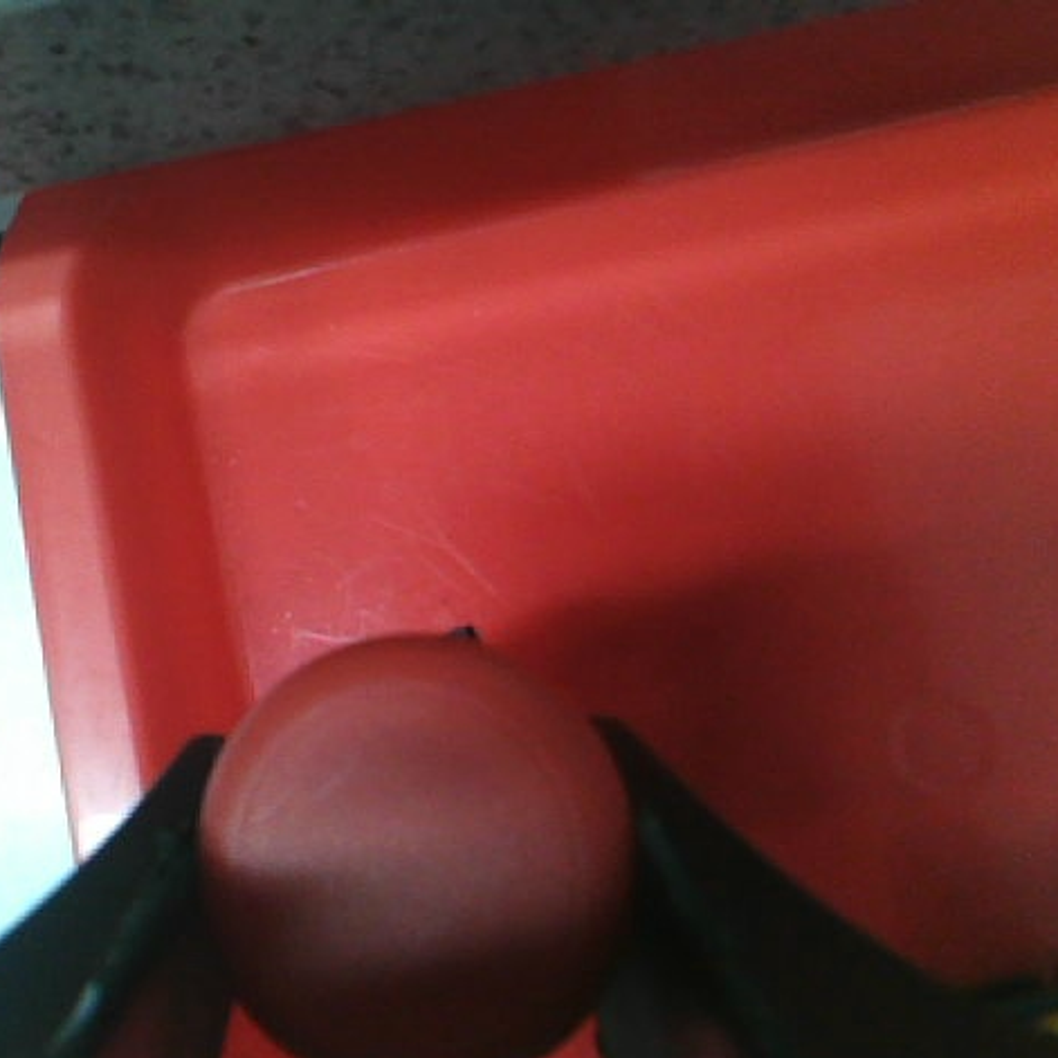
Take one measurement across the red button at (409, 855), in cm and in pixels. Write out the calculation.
True size ≈ 3.4 cm
Opposite edges: (205, 855), (632, 855)
Size in pixels = 632 − 205 = 427 px
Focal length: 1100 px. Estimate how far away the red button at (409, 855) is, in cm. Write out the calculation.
Depth = focal length × true size / size in pixels = 1100 × 3.4 / 427 = 8.8 cm
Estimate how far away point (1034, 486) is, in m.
0.189
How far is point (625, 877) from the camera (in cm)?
8.8
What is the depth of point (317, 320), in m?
0.202
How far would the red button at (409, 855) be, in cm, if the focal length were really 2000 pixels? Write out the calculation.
Depth = focal length × true size / size in pixels = 2000 × 3.4 / 427 = 15.9 cm
